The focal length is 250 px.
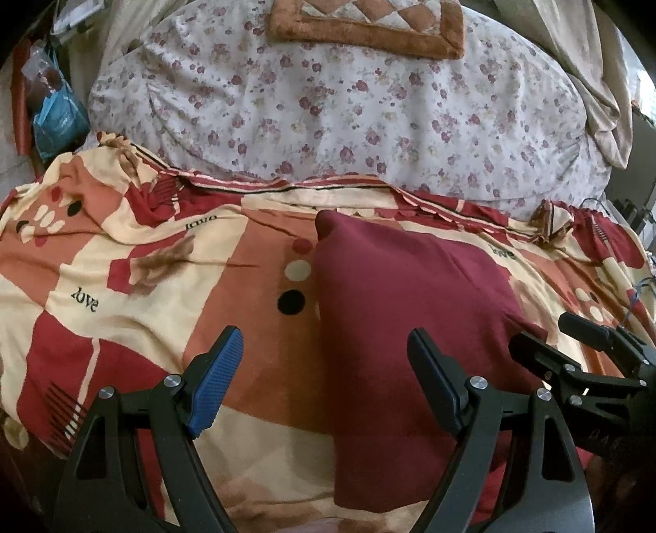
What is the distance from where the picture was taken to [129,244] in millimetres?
304

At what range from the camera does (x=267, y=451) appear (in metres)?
0.148

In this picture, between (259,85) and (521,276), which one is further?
(259,85)

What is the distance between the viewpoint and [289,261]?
301 millimetres

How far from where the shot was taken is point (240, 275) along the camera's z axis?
27.5 centimetres

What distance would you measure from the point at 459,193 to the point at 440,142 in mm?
109

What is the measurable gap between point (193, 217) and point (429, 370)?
409 mm

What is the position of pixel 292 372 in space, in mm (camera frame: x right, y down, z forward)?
(-27, 86, 196)

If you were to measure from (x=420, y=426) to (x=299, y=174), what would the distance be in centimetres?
42.4

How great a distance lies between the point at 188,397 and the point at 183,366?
5.82 inches

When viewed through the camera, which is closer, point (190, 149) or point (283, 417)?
point (283, 417)

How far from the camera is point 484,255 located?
0.802ft

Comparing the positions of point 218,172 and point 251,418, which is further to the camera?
point 218,172

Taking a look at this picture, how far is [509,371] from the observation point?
0.449 ft

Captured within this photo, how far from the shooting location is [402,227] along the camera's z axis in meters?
0.389

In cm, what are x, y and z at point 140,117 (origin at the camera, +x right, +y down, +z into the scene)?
(-42.6, -35.1, 38.6)

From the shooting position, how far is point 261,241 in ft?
1.079

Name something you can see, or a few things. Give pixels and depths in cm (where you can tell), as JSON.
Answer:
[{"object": "floral white quilt", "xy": [349, 107], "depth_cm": 39.4}, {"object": "brown checked cushion", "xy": [369, 20]}, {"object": "dark red garment", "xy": [402, 303], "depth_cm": 17.9}, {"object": "blue bag", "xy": [57, 119]}, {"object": "patterned bedspread", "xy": [122, 295], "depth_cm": 24.4}]
